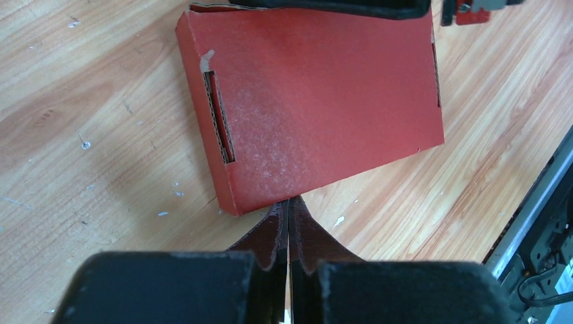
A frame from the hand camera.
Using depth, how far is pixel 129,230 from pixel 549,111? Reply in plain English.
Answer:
The segment joining pixel 129,230 and pixel 549,111 has a length of 35.3 centimeters.
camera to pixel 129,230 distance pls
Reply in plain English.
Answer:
Relative to the camera, pixel 129,230 sits at a depth of 12.2 centimeters.
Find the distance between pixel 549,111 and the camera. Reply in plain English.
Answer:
Seen from the camera, pixel 549,111 lies at a depth of 27.1 centimeters.
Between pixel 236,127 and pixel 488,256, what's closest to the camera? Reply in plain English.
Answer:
Looking at pixel 236,127 and pixel 488,256, the camera sits closer to pixel 236,127.
